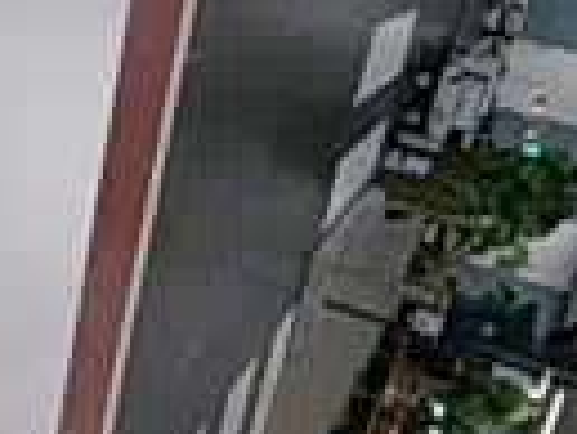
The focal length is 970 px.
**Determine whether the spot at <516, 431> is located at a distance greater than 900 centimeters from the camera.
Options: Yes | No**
Yes

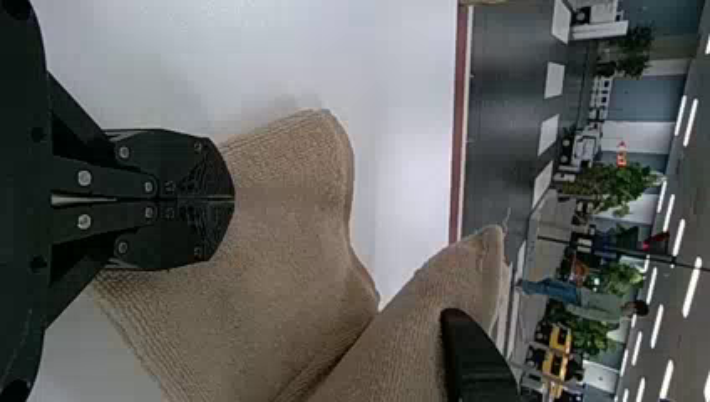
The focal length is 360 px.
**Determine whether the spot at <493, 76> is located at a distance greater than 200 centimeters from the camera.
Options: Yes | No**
Yes

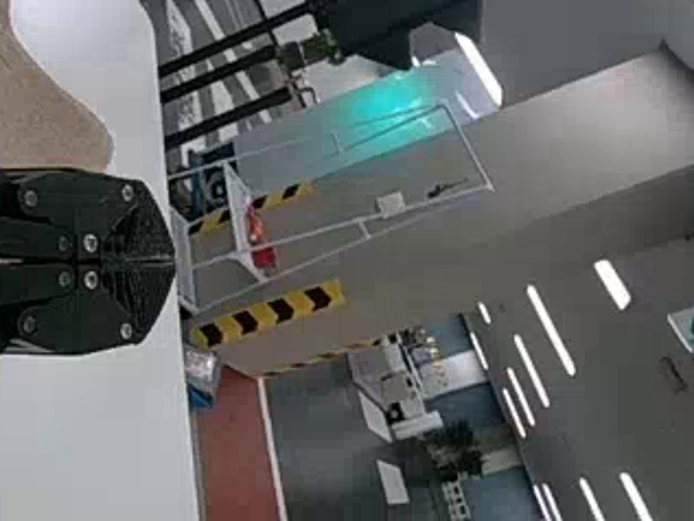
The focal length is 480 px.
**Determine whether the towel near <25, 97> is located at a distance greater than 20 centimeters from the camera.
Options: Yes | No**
Yes

